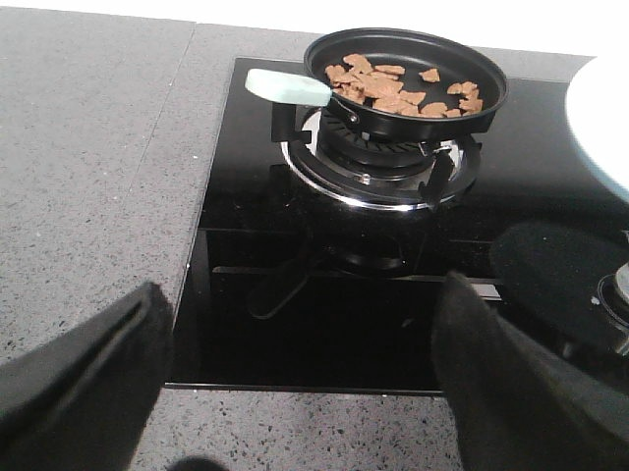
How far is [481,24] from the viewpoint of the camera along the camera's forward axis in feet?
2.153

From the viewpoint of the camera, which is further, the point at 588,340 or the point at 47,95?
the point at 47,95

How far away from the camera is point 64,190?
38.1 centimetres

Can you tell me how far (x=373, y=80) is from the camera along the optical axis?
0.407 m

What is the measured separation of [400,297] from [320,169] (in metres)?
0.131

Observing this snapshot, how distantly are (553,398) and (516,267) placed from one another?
308 millimetres

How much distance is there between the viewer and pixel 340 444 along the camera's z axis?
25.6 centimetres

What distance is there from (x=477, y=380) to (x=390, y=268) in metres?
0.254

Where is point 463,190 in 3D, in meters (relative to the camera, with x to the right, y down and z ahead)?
(0.127, -0.020, 0.413)

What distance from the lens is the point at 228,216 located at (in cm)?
37.2

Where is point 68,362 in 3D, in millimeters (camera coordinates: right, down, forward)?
(-37, 22, 73)

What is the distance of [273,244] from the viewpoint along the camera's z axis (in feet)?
1.160

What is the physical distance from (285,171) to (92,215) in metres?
0.156

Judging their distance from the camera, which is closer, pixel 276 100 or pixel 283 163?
pixel 276 100

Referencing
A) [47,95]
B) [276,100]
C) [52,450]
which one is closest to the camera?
[52,450]

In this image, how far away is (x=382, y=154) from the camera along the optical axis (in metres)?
0.393

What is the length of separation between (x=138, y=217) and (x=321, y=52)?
0.208 m

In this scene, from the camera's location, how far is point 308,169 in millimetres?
403

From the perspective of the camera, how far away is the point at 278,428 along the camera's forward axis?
259 millimetres

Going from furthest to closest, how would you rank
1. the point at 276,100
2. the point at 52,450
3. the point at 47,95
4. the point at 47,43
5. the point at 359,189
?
the point at 47,43
the point at 47,95
the point at 359,189
the point at 276,100
the point at 52,450

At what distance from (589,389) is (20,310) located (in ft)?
1.045

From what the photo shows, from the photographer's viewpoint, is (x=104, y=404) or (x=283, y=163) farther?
(x=283, y=163)

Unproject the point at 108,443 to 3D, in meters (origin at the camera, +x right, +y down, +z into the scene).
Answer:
(-0.035, 0.039, 0.083)
